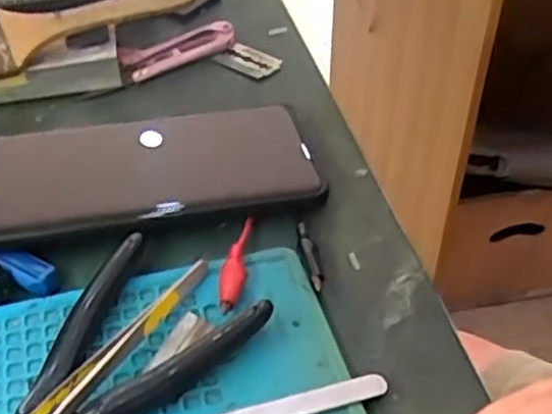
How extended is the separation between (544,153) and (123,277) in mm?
894

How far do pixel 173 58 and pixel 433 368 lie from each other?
9.58 inches

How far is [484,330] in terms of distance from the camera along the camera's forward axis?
4.315ft

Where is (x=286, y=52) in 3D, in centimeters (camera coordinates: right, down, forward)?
(0.6, -8.9, 44.2)

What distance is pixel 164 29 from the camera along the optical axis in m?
0.47

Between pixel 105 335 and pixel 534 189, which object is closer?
pixel 105 335

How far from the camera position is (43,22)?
0.42 m

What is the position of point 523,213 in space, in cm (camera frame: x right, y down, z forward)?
(37.7, 1.2, 116.4)

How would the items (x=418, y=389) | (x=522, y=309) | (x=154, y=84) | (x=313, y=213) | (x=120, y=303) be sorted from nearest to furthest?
(x=418, y=389) → (x=120, y=303) → (x=313, y=213) → (x=154, y=84) → (x=522, y=309)

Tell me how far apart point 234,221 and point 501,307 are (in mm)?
1056

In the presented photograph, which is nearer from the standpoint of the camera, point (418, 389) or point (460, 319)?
point (418, 389)

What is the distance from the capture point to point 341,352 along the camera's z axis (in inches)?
11.20

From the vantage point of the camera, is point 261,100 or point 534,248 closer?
point 261,100

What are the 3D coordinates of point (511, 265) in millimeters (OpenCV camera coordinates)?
(383, 97, 1236)

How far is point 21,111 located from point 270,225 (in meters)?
0.17

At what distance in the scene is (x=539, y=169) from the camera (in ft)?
3.55

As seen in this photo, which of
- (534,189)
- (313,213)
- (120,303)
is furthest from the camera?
(534,189)

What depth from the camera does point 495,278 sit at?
1.26m

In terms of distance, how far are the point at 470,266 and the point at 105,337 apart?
1025mm

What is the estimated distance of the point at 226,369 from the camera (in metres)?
0.28

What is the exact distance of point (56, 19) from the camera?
41.8 centimetres

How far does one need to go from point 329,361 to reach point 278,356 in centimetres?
1.9

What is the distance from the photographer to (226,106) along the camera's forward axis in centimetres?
39.8
